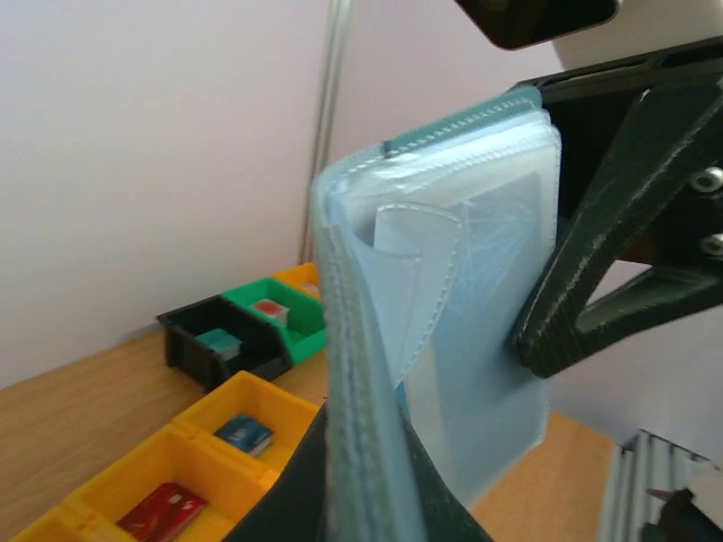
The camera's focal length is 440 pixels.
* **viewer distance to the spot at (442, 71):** 76.7 centimeters
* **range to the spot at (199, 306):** 71.5 centimeters
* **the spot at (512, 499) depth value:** 55.7 centimeters
